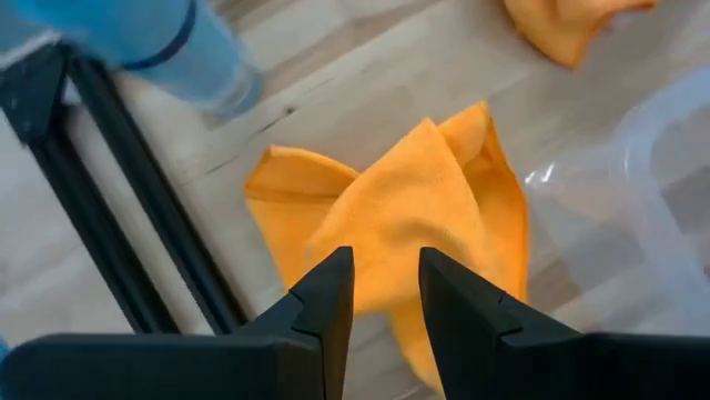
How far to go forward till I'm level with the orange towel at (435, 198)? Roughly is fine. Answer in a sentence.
Along the tool axis, the orange towel at (435, 198) sits beyond the tool tip by 12 centimetres.
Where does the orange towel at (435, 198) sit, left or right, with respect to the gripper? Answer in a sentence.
Relative to my fingers, the orange towel at (435, 198) is on my right.
